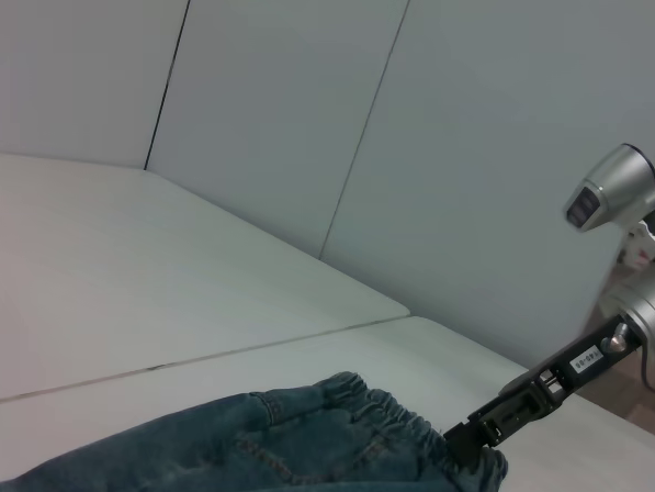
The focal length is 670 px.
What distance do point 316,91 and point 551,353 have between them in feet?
1.684

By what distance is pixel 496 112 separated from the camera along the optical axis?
0.907 meters

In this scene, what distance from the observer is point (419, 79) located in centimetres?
95.7

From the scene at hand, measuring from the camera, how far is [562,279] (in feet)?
2.888

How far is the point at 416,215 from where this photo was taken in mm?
969

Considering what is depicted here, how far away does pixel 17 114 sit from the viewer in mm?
954

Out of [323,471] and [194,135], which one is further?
[194,135]

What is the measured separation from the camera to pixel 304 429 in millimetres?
491

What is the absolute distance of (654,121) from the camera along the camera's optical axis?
81.9cm

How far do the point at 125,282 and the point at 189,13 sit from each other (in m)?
0.646

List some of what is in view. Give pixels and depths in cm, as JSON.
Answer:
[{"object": "waistband", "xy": [406, 428], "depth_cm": 54.3}]

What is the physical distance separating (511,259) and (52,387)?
636mm

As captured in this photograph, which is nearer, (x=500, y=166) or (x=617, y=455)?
(x=617, y=455)

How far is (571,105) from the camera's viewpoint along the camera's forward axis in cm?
86.2

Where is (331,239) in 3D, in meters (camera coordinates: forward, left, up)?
(1.038, -0.007, 0.009)

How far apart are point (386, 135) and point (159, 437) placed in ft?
2.171

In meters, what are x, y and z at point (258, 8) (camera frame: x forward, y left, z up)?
(1.078, 0.111, 0.381)

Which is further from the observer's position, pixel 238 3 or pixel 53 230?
pixel 238 3
